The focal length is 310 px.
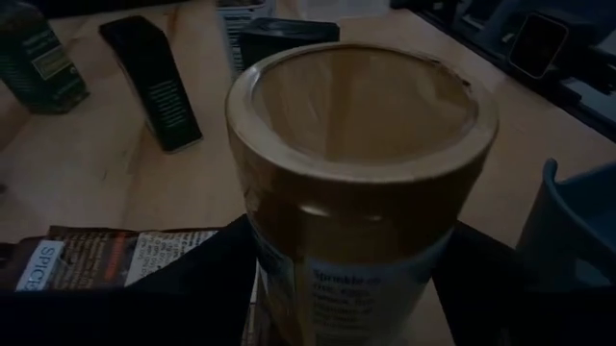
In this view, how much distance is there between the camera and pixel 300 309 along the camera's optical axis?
86 millimetres

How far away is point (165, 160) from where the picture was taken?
0.237 m

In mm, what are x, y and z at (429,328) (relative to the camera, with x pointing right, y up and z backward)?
(54, -69, -140)

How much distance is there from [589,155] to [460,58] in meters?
0.163

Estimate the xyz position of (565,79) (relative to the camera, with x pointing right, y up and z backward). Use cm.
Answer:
(20.4, 7.7, -24.6)

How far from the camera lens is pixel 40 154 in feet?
0.826

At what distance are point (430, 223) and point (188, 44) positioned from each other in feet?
1.405

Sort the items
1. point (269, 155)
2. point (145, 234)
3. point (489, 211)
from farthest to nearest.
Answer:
1. point (489, 211)
2. point (145, 234)
3. point (269, 155)

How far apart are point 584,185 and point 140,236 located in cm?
22.7

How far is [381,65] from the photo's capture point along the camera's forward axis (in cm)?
8.8

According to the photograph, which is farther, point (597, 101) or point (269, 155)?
point (597, 101)

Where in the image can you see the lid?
[332, 202]

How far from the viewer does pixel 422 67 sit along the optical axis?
0.082 m

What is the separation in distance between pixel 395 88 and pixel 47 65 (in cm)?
32.2

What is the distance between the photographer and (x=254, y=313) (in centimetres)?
14.7

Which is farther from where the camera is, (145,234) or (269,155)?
(145,234)

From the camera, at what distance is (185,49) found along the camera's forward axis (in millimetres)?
391

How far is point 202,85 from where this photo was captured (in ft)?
1.050
